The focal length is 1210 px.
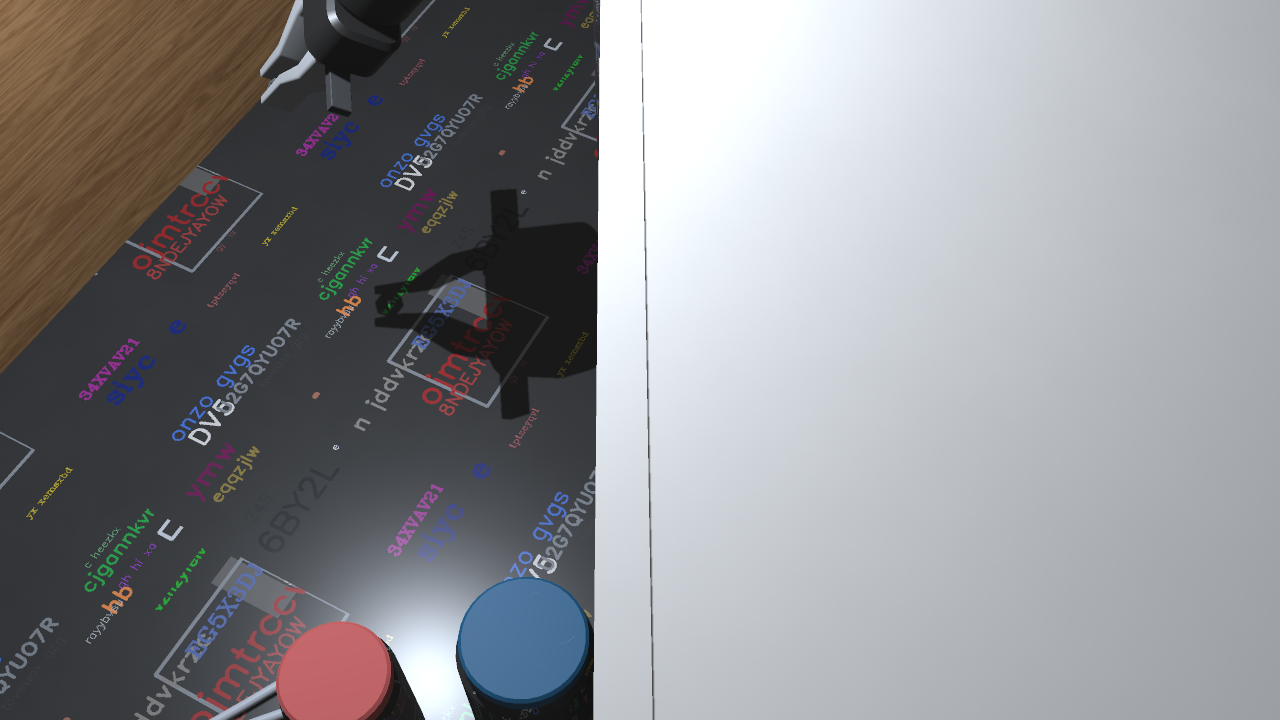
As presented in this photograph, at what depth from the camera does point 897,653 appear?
1.085ft

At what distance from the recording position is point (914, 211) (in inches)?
16.37

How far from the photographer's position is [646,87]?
0.45m

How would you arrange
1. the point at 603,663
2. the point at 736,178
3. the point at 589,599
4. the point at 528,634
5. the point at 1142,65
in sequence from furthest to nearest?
1. the point at 589,599
2. the point at 528,634
3. the point at 1142,65
4. the point at 736,178
5. the point at 603,663

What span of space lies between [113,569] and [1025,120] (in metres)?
0.70

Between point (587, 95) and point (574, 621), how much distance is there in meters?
0.56

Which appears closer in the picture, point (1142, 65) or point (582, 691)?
point (1142, 65)

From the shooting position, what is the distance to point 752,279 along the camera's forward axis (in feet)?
1.31

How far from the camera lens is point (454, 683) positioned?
2.672ft

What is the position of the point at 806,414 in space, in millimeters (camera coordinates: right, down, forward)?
(51, 17, 371)

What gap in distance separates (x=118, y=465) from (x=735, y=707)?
28.06 inches

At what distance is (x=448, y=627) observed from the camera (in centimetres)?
83.6

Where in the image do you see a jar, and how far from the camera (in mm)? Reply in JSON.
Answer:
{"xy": [527, 653], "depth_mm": 704}

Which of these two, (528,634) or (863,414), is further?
(528,634)

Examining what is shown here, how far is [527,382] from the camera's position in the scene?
3.098 feet

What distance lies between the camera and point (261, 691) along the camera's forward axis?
80.3cm

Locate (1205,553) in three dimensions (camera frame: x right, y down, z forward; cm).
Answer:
(16.3, 5.6, 34.8)

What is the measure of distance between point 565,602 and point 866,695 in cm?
41.5
